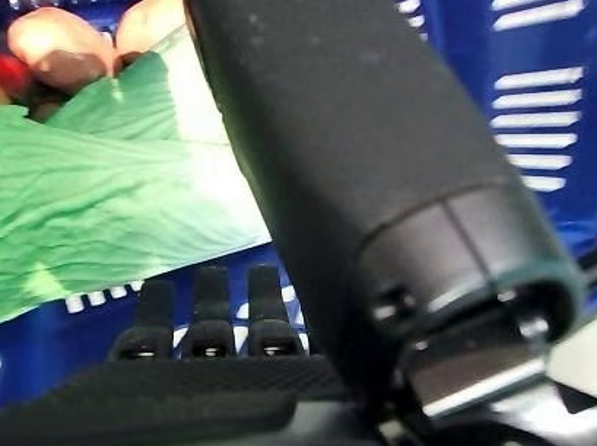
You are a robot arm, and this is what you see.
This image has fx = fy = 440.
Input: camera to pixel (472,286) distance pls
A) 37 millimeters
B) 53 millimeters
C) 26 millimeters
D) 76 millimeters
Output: B
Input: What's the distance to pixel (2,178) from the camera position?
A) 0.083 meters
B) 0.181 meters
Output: B
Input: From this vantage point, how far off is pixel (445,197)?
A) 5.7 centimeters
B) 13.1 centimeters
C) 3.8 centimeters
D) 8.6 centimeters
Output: A
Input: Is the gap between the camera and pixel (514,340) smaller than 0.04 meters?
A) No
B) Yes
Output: A
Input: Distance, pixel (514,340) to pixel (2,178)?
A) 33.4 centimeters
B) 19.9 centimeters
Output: B
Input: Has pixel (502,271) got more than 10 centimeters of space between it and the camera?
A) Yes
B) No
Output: B
